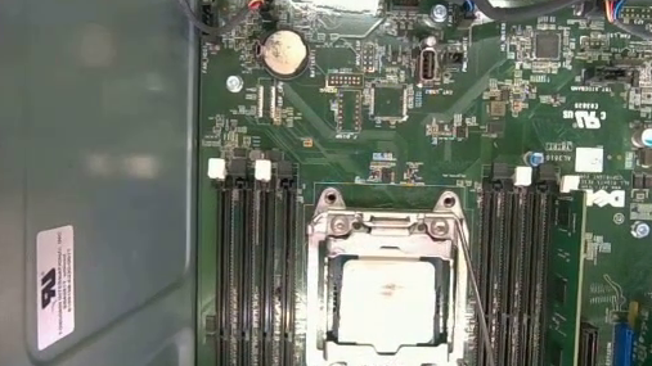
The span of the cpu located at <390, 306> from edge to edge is forty-six millimetres.
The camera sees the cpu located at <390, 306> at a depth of two hundred thirty-nine millimetres.
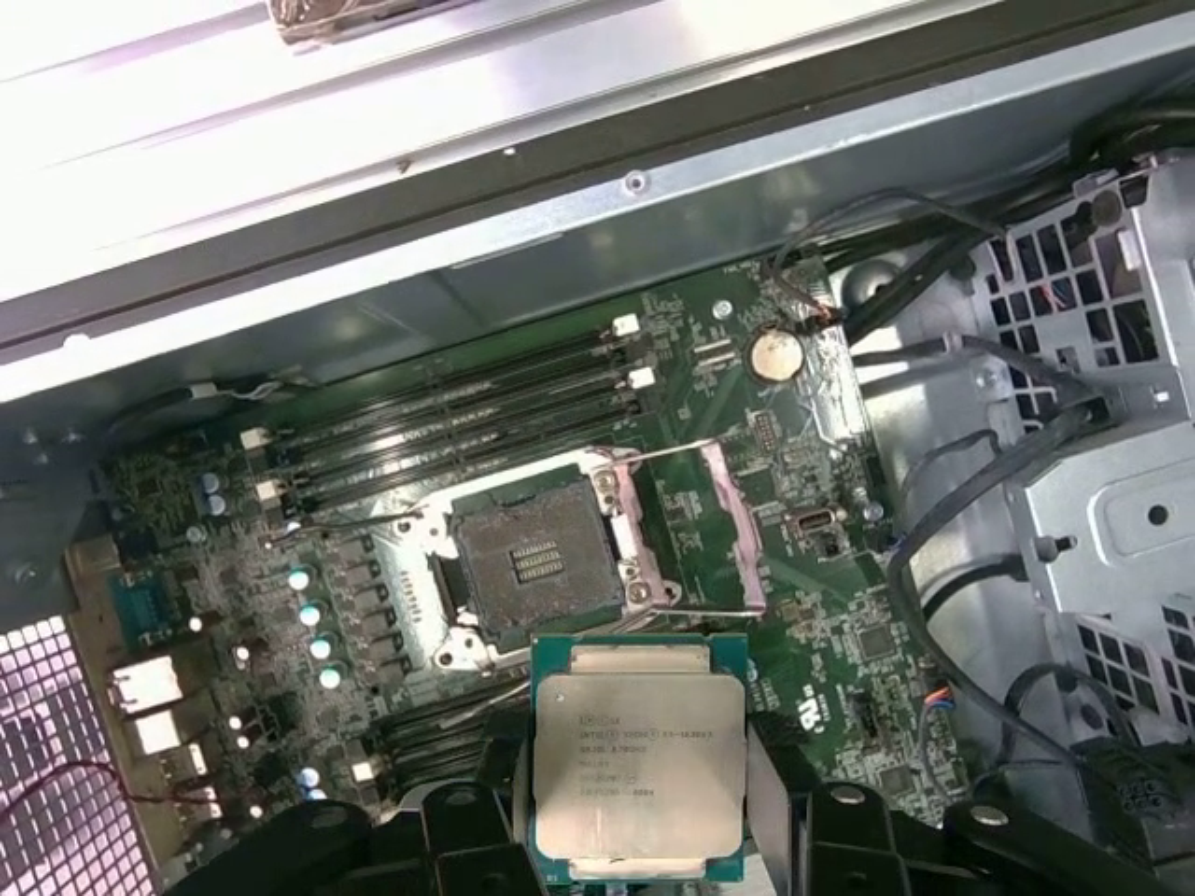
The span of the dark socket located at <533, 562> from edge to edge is fifty-nine millimetres.
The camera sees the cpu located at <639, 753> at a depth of one hundred forty-six millimetres.
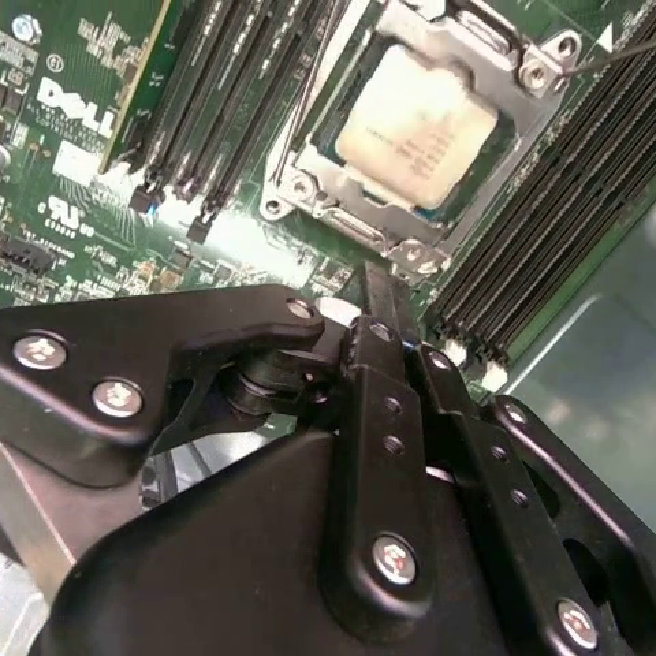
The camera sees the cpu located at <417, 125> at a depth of one hundred seventy-eight millimetres.
